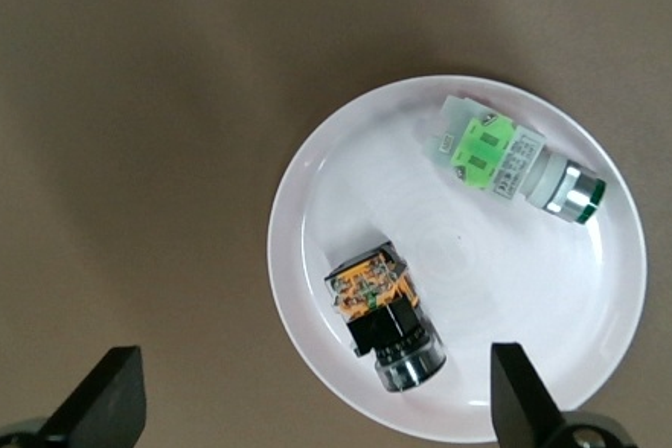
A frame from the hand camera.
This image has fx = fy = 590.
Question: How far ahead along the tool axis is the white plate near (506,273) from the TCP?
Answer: 132 mm

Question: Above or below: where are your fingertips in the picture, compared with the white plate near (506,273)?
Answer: below

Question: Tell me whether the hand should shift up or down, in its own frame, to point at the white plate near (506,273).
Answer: down

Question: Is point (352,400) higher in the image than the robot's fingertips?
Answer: no

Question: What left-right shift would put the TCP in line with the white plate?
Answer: 89 mm right

